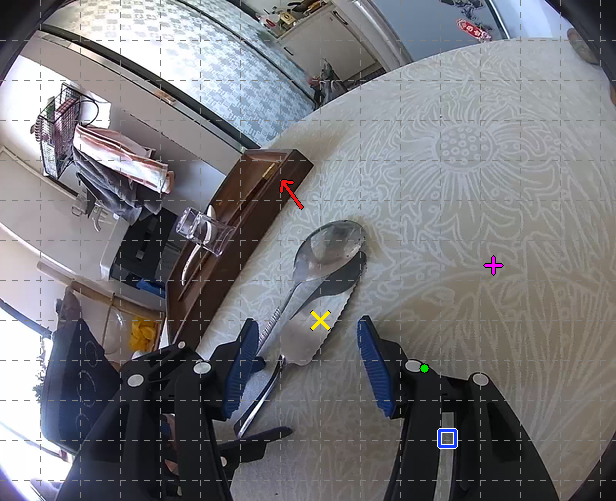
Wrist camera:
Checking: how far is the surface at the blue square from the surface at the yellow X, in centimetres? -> 10.3
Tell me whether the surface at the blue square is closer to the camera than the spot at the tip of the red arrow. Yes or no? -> yes
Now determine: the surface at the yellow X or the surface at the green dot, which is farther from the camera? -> surface at the yellow X
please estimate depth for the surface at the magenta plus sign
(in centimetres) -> 8.7
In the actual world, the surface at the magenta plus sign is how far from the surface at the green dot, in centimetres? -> 6.1
